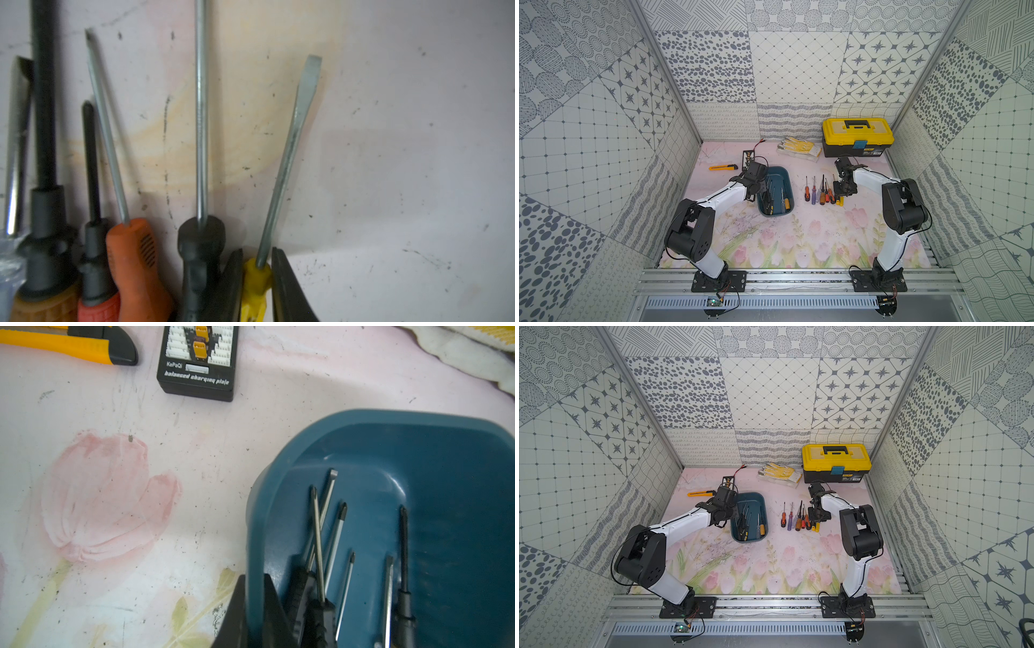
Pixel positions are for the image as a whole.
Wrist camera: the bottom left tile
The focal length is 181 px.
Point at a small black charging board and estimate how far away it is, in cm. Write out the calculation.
Pixel: (196, 363)
Edges: (159, 357), (235, 363)
Apparent size = √((235 − 159)² + (363 − 357)²) = 76 px
Actual size ≈ 6.7 cm
Depth = focal length × actual size ÷ apparent size = 181 × 6.7 ÷ 76 = 16.0 cm
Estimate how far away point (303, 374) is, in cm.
18.8
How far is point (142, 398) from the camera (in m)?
0.170
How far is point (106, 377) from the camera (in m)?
0.170
